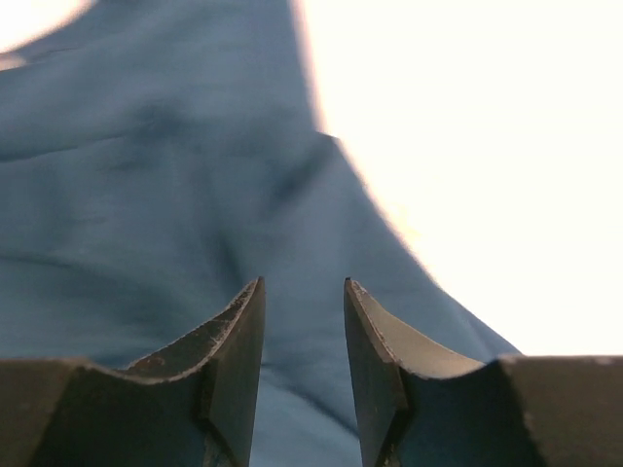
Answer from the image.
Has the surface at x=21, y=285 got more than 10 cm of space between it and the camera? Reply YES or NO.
YES
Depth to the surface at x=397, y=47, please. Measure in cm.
That's 25.9 cm.
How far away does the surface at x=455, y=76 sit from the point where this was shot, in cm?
Roughly 26.3 cm from the viewpoint.
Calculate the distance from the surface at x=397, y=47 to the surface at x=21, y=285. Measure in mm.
Roughly 262 mm in a straight line.
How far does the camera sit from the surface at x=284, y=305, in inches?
8.1 in.
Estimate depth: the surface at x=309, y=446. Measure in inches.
Roughly 8.1 in.
